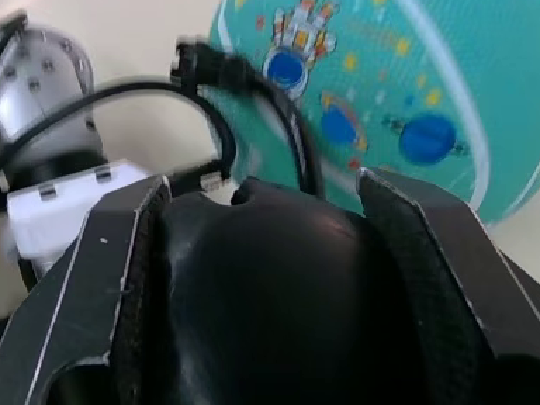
[request] Work out how far the surface at [208, 377] is from the camera's viewpoint.
(1) 6.7 cm
(2) 3.9 cm
[reply] 1
[request] hey which is further back, the surface at [175, 380] or the surface at [445, 173]
(1) the surface at [445, 173]
(2) the surface at [175, 380]
[reply] 1
[request] How far off is the surface at [134, 315] from whoever took this picture?
(1) 6.6 cm
(2) 4.1 cm
[reply] 1
[request] Guess how far the surface at [187, 262] is from the lens.
(1) 4.4 cm
(2) 2.7 cm
(3) 7.3 cm
(4) 1.6 cm
[reply] 3
[request] Not the pixel distance, the real one: how far is the surface at [315, 243] from the surface at [461, 236] in centimetres?
[reply] 1.9 cm.
[request] the surface at [461, 236] further than 3 cm from cam
(1) Yes
(2) No
[reply] 1
[request] If I'm looking through this camera, how far away is the surface at [315, 243]?
(1) 12.6 cm
(2) 7.7 cm
[reply] 2
[request] Estimate the distance that separates the surface at [134, 315] and the surface at [187, 262]. (Unit: centimetres)
[reply] 1.0 cm.
